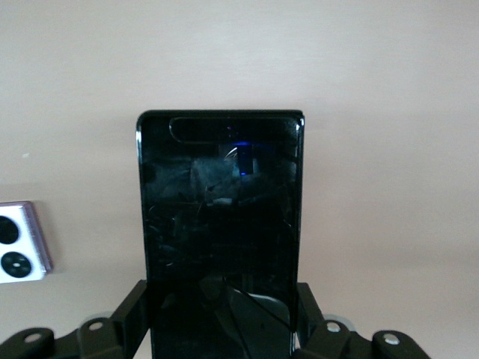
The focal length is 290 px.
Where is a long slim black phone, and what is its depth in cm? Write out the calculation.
Position in the image: (220, 171)
Edges: (144, 234), (299, 234)
Size in the image = 299 − 144 = 155 px
Physical size ≈ 6.6 cm
Distance = focal length × physical size ÷ size in the image = 290 × 6.6 ÷ 155 = 12.3 cm
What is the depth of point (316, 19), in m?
0.243
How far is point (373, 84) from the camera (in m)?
0.259
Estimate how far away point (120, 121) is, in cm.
26.8
